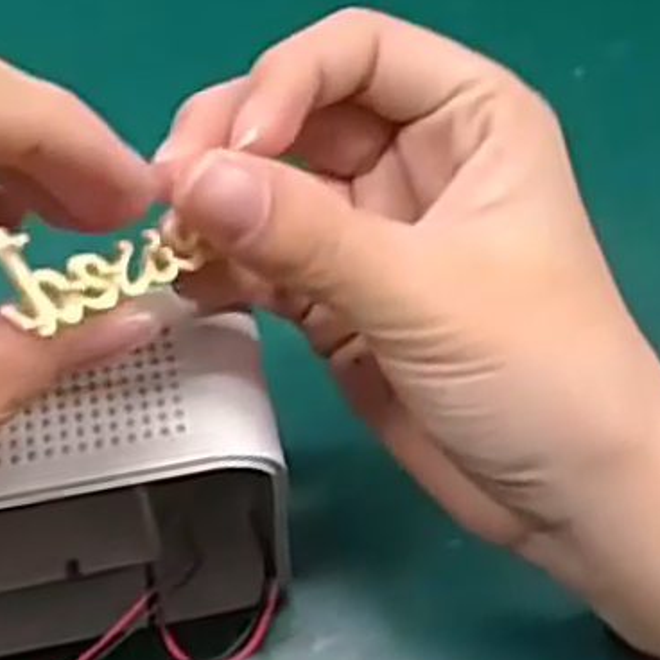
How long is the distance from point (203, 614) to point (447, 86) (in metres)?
0.136

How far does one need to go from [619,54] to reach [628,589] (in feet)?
0.697

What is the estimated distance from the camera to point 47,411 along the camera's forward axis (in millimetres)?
230

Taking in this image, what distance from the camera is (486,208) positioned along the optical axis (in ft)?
0.750

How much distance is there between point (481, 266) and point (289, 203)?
0.132ft

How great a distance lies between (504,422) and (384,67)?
7.1cm

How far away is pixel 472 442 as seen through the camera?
222 mm

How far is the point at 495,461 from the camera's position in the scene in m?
0.224

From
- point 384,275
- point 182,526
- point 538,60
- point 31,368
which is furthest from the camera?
point 538,60

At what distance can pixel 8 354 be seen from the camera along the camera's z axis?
183mm

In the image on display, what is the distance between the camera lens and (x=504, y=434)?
0.220 metres

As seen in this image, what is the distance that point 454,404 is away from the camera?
0.718 ft

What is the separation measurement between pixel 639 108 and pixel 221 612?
0.672ft

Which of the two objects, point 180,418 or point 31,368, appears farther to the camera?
point 180,418

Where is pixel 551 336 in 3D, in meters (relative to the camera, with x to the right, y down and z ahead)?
(0.041, 0.001, 0.226)

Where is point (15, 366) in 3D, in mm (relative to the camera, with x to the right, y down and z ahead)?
(-46, 5, 184)

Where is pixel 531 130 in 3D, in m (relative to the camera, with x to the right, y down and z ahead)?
(0.039, -0.039, 0.236)

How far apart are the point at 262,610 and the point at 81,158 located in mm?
147

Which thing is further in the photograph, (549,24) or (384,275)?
(549,24)

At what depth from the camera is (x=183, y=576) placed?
29.2cm

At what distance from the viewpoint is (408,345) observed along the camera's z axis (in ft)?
0.705

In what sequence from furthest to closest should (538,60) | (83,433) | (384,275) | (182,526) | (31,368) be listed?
(538,60)
(182,526)
(83,433)
(384,275)
(31,368)

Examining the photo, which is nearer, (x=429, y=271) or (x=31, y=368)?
(x=31, y=368)
